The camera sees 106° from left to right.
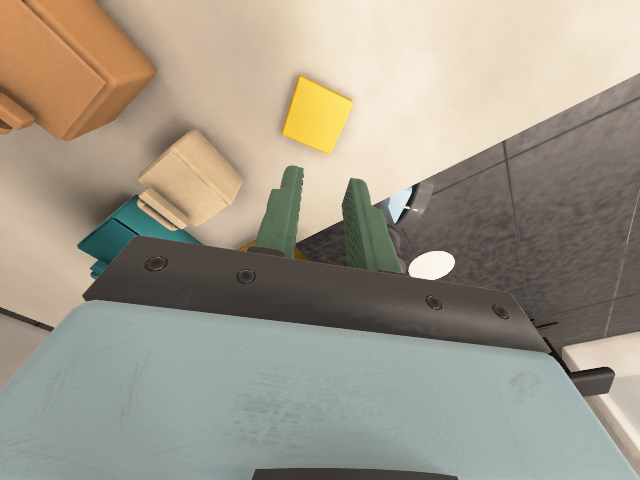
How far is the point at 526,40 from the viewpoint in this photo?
257mm

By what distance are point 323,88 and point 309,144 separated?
0.07m

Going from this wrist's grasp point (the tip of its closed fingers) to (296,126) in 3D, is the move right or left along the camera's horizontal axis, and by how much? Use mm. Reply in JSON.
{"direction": "left", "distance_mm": 32}

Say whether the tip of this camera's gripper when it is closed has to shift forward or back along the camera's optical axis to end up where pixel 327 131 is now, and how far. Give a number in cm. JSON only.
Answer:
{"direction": "forward", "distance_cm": 16.0}

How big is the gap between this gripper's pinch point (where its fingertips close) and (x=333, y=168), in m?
0.22

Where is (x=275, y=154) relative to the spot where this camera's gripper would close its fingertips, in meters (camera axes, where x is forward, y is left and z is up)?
(0.191, 0.064, 0.087)

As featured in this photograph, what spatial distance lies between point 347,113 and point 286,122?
0.249 ft

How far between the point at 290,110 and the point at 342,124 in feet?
0.21

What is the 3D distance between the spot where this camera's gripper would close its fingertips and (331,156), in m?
0.21

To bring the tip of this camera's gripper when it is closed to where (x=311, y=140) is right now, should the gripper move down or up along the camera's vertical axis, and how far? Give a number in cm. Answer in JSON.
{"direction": "up", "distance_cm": 9.7}

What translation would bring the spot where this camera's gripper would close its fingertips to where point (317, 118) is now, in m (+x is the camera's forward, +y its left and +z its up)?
(0.150, 0.005, 0.117)

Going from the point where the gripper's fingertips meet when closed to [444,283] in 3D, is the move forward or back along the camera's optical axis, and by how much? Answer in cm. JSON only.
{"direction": "back", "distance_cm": 7.6}

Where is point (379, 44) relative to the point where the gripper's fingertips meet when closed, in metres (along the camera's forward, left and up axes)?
(0.111, -0.061, 0.176)

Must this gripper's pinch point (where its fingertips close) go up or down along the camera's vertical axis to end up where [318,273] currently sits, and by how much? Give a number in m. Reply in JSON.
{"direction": "down", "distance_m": 0.041}

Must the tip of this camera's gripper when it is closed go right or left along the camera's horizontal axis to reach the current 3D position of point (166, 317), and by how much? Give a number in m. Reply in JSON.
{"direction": "left", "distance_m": 0.032}

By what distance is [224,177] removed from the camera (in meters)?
0.32

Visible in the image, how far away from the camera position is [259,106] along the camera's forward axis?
0.30 metres

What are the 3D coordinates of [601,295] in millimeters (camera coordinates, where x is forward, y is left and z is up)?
(1977, -2285, -451)

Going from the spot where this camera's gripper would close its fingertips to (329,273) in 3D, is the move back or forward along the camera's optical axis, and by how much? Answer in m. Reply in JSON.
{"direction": "back", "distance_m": 0.083}

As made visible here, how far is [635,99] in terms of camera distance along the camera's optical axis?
105.3 centimetres
